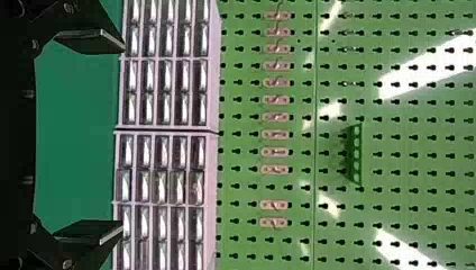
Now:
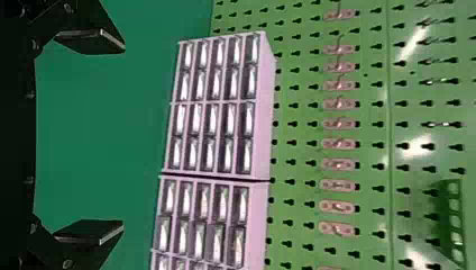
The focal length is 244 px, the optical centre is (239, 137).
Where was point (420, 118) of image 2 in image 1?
[337, 78]
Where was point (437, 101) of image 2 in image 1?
[349, 65]
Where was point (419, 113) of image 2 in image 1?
[337, 74]
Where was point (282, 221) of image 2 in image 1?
[231, 167]
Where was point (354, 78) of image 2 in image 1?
[289, 42]
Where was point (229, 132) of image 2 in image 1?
[184, 87]
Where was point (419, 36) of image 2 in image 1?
[339, 10]
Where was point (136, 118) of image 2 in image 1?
[88, 72]
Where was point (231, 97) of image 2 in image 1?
[184, 54]
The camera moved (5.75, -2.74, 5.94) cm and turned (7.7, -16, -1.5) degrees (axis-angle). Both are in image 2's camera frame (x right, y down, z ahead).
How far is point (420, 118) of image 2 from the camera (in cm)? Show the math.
Same point in image 1: (337, 78)
Lens distortion: small
With the camera's turn undone = (337, 78) rotated by (-7.7, 16, 1.5) degrees = (426, 109)
Parallax in y = 109 − 118 = -9 px, too small to triangulate
Depth by eye ≈ 54.4 cm
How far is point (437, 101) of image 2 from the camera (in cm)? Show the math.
Same point in image 1: (349, 65)
Lens distortion: small
With the camera's turn undone = (349, 65) rotated by (-7.7, 16, 1.5) degrees = (442, 94)
Parallax in y = 94 − 101 = -7 px, too small to triangulate
Depth by eye ≈ 53.9 cm
